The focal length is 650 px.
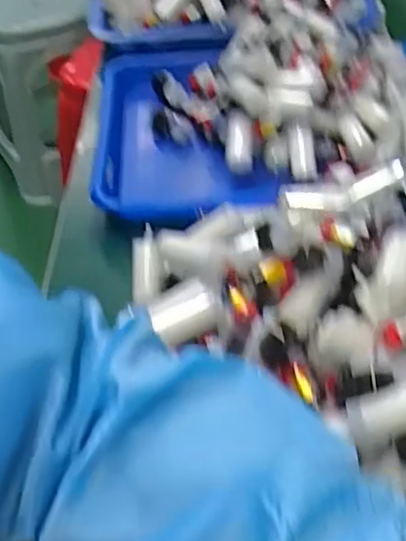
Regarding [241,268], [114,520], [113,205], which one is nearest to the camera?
[114,520]

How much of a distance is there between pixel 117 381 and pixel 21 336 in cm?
4.4

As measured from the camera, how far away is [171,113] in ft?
2.096

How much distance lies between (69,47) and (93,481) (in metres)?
1.554

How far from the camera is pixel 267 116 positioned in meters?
0.552

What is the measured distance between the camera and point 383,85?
1.847ft

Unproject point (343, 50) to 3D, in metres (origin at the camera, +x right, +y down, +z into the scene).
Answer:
(0.127, -0.197, 0.587)

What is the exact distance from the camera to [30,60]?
1.744 meters

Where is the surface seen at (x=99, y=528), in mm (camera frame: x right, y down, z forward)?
(-43, 106, 269)

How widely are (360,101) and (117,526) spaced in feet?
1.430

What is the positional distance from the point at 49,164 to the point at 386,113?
1466 mm

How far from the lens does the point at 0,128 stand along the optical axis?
199.4 centimetres

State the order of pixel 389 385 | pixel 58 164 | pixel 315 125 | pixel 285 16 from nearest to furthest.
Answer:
pixel 389 385, pixel 315 125, pixel 285 16, pixel 58 164

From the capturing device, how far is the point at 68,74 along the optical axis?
4.575ft

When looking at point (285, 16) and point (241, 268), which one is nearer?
point (241, 268)

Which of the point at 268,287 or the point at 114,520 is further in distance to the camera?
the point at 268,287

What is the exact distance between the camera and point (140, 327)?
0.326 metres

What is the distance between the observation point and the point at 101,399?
28.2cm

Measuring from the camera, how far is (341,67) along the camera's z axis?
1.960 ft

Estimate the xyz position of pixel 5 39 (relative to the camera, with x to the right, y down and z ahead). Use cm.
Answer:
(-50.7, -59.4, 172.1)

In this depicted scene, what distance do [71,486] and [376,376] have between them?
0.157m

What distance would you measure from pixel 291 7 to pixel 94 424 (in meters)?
0.591

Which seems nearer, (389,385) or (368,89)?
(389,385)
